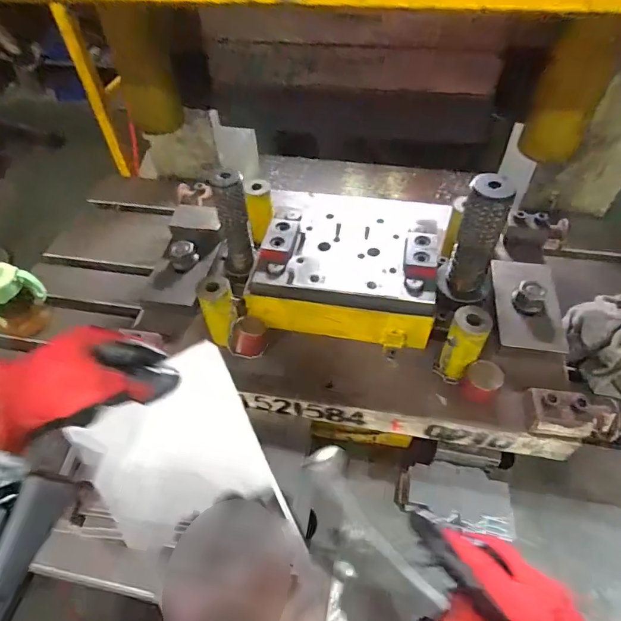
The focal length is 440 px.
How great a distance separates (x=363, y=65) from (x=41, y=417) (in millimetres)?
339

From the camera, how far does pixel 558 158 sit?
11.99 inches

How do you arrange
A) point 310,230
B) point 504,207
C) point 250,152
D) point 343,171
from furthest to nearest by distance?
point 343,171 > point 250,152 > point 310,230 > point 504,207

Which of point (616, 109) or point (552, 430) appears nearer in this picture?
point (552, 430)

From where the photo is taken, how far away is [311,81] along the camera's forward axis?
1.152ft

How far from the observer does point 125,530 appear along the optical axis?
0.341 m

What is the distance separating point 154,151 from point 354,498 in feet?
2.813

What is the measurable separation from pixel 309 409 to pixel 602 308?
0.508 metres

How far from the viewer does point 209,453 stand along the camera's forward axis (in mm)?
358

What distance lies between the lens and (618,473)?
0.587m

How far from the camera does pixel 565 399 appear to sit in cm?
47.4

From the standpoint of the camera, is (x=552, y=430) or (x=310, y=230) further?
(x=310, y=230)

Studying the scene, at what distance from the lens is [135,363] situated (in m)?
0.321

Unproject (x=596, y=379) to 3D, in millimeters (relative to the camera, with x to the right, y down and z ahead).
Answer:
(435, 104, 668)

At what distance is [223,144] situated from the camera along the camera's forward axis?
1006 mm

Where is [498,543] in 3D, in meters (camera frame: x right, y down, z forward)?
(0.129, 0.160, 0.302)

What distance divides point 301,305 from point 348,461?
0.752 ft

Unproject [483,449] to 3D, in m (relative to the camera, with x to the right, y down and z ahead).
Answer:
(0.209, 0.168, 0.531)

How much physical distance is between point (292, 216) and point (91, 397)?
0.401m

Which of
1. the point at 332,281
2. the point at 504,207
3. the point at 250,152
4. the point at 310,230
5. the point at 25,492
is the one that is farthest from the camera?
the point at 250,152

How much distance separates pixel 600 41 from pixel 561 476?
21.22 inches

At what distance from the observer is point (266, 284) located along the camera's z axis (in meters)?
0.551

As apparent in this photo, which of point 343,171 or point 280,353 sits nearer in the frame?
point 280,353
